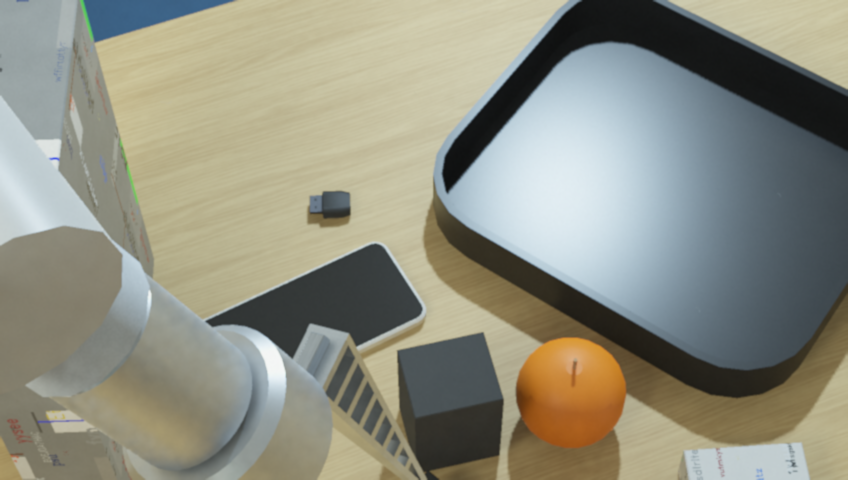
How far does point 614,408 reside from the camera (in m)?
0.95

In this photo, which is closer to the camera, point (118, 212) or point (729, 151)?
point (118, 212)

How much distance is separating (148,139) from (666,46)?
15.25 inches

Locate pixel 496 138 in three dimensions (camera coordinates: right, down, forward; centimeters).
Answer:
(5.2, -7.3, 112.2)

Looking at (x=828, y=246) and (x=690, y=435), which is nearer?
(x=690, y=435)

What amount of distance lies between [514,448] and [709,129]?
291mm

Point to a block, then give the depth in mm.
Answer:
[450, 401], 923 mm

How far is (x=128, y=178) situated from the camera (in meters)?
0.98

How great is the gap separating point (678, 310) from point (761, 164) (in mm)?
138

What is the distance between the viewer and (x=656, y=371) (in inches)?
40.17

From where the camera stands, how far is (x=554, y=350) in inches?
37.85

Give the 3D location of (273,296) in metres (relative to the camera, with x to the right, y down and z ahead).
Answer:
(-0.100, 0.038, 1.044)

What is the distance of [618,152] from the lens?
1.11 meters

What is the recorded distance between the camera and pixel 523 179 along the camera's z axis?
3.615ft

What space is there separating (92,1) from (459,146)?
4.382 ft

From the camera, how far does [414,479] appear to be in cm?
77.4

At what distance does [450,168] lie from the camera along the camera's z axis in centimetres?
109.8

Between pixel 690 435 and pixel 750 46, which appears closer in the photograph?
pixel 690 435
